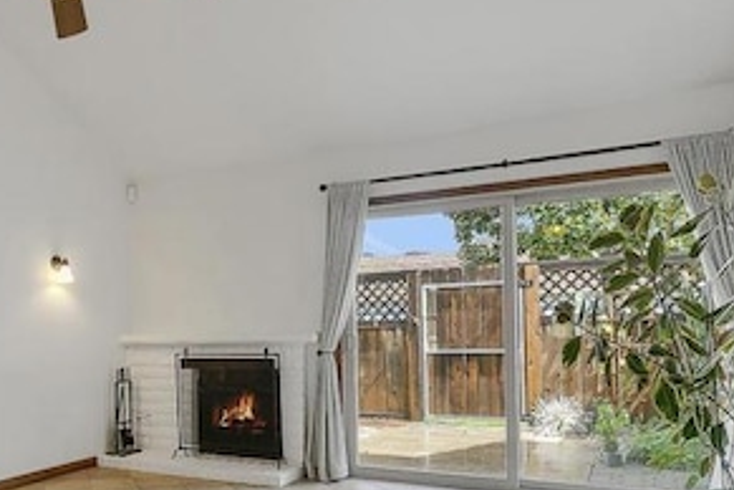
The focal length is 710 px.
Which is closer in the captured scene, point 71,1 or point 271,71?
point 71,1

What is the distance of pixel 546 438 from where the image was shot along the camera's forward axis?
5.47m

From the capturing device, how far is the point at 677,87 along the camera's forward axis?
516cm

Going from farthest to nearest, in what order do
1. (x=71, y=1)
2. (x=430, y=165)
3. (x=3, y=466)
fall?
(x=430, y=165) → (x=3, y=466) → (x=71, y=1)

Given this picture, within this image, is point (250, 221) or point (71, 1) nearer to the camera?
point (71, 1)

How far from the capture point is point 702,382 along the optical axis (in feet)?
13.7

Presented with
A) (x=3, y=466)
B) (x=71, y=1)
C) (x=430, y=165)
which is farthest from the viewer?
(x=430, y=165)

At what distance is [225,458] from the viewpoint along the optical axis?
578cm

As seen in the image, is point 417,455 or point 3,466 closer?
point 3,466

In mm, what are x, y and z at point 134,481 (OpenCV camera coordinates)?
(-1849, 1891, 5283)

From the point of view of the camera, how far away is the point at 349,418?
583 cm

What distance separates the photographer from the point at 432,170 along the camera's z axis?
5.70 metres

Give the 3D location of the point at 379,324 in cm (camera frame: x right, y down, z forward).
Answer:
(7, 67, 595)

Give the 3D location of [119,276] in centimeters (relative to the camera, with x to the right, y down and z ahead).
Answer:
(-230, 28, 632)

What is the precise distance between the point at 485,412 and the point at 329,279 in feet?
5.14

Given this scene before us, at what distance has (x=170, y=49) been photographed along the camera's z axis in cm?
518

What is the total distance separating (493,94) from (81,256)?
3460mm

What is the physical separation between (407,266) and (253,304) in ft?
4.31

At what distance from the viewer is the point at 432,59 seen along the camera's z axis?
16.6 feet

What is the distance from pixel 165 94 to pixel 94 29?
2.50 feet

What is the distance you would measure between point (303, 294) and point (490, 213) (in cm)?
155

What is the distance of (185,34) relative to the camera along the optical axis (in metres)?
5.05

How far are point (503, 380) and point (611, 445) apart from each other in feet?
2.72
